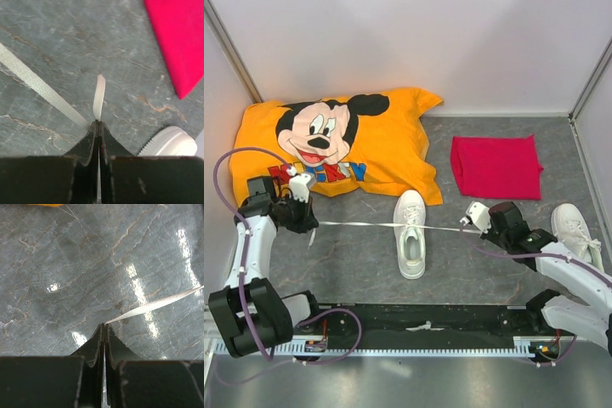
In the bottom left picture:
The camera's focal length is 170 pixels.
Input: Which of the surface at (142,346) and the surface at (201,383) is the camera farther from?
Output: the surface at (142,346)
Input: Which of the surface at (193,227) and the surface at (2,264) is the camera farther from?
Output: the surface at (193,227)
Input: dist the surface at (107,298) to the surface at (142,346)?
Output: about 9.9 centimeters
Input: depth from camera for the surface at (107,298)
Output: about 24.4 centimeters
